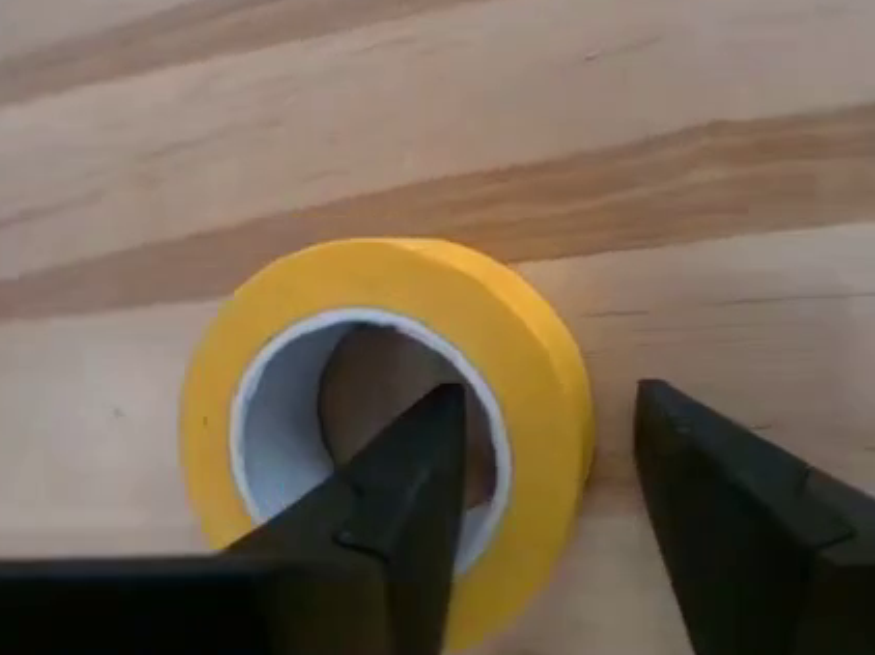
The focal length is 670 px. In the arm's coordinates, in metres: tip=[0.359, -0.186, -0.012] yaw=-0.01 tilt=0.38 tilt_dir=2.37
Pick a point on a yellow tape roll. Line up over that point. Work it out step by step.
Yellow tape roll: at (430, 289)
Where the gripper would land: (559, 406)
Offset right in the image ≈ -0.012 m
Offset up in the image ≈ 0.022 m
Image right, in the arm's axes = (cos(yaw), sin(yaw)) = (cos(-0.01), sin(-0.01)) = (1.000, -0.010)
Image up, in the arm's axes = (-sin(yaw), cos(yaw)) = (0.010, 1.000)
Move = offset right * image right + offset up * image up = -0.012 * (1.000, -0.010) + 0.022 * (0.010, 1.000) = (-0.012, 0.022) m
Goal = tip + move = (0.359, -0.186) + (-0.012, 0.022) = (0.347, -0.164) m
Distance to move = sqrt((-0.012)^2 + 0.022^2) = 0.025 m
Lined up before the move (within 0.02 m)? 0.025 >= 0.02, so no
